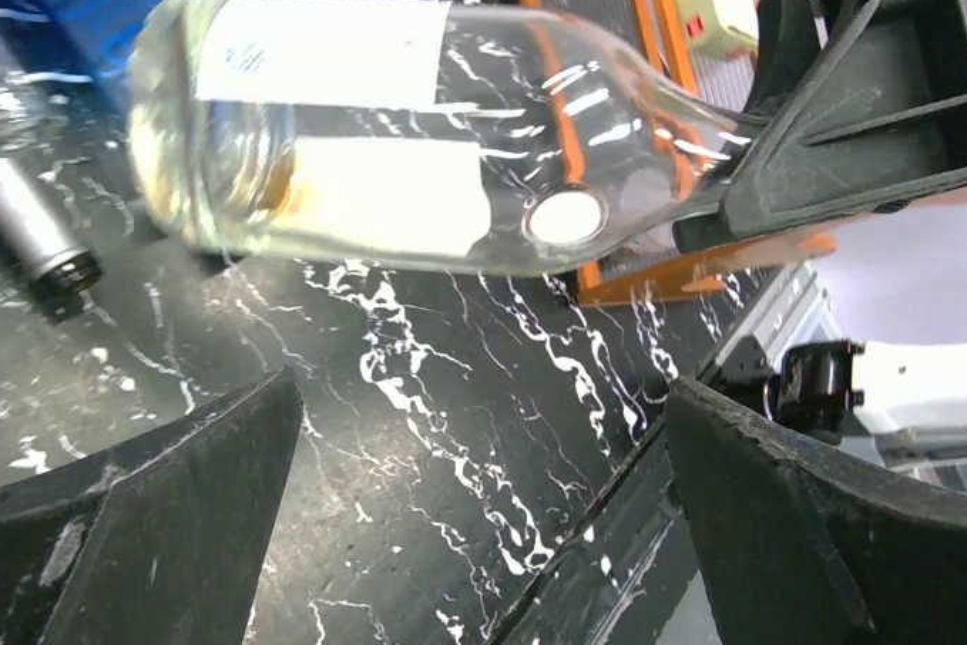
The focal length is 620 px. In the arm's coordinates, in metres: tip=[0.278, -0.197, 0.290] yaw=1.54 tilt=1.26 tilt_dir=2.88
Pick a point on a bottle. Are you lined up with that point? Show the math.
Bottle: pixel (351, 133)
Where the gripper would land, going straight down: (216, 452)
Error right in the picture ~ -0.028 m, after correcting for the viewing angle (in raw pixels, the point is right of the landing spot)
Error up in the picture ~ 0.072 m
Picture right, in the arm's axes = (cos(yaw), sin(yaw)) = (cos(1.54), sin(1.54)) = (0.031, 1.000)
Picture up, in the arm's axes = (-sin(yaw), cos(yaw)) = (-1.000, 0.031)
Move = error right * picture right + error up * picture up = -0.028 * (0.031, 1.000) + 0.072 * (-1.000, 0.031) = (-0.073, -0.026) m
New position = tip + move = (0.278, -0.197) + (-0.073, -0.026) = (0.205, -0.223) m
Length of the move = sqrt((-0.073)**2 + (-0.026)**2) = 0.077 m
Lined up (within 0.02 m)? 0.077 >= 0.02, so no
